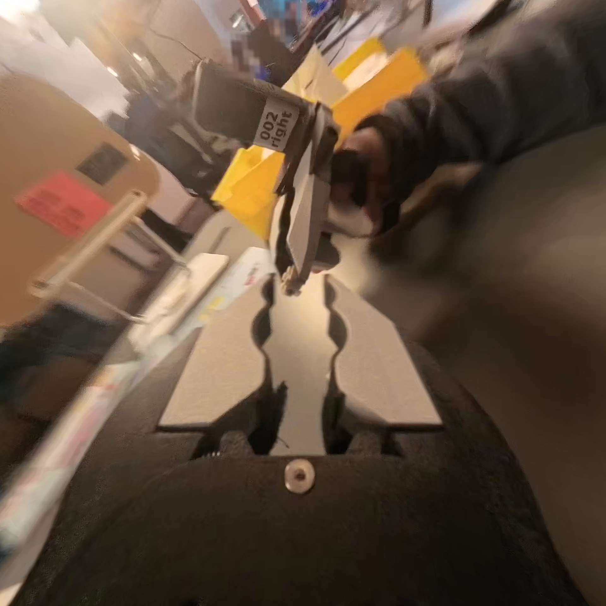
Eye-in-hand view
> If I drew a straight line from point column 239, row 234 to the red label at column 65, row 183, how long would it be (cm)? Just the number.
27.1
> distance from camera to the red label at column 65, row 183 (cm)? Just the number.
38.5
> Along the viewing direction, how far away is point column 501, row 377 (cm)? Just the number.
14.2
